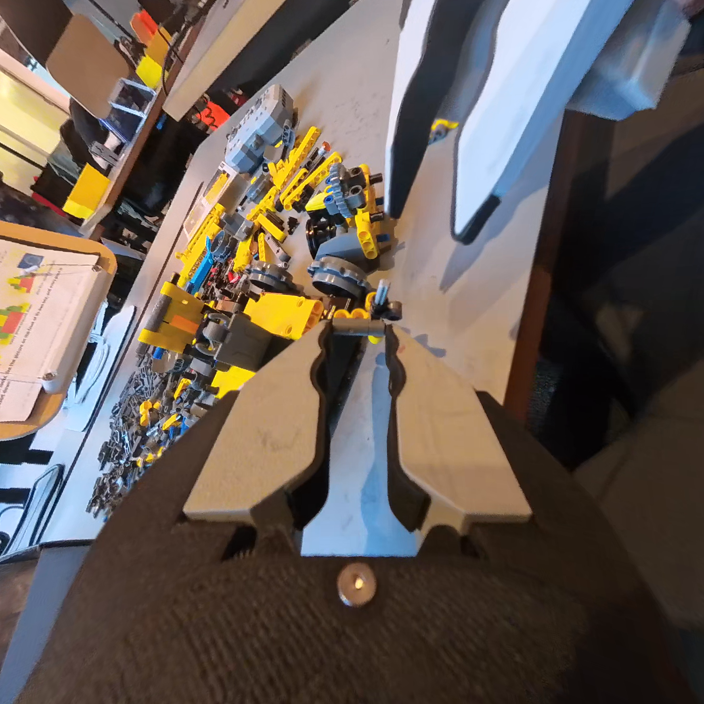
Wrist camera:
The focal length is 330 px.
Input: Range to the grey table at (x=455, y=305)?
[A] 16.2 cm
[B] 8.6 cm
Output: [A] 16.2 cm
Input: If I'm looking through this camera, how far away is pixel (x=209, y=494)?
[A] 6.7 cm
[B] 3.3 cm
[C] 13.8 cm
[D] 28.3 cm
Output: [A] 6.7 cm
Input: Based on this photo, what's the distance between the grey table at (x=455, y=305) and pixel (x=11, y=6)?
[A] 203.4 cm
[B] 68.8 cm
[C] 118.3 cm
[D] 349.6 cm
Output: [A] 203.4 cm
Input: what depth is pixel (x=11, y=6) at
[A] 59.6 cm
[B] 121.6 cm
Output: [B] 121.6 cm
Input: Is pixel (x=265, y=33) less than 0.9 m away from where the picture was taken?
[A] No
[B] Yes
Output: [B] Yes
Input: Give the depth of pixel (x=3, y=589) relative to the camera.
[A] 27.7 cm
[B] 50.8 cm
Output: [A] 27.7 cm
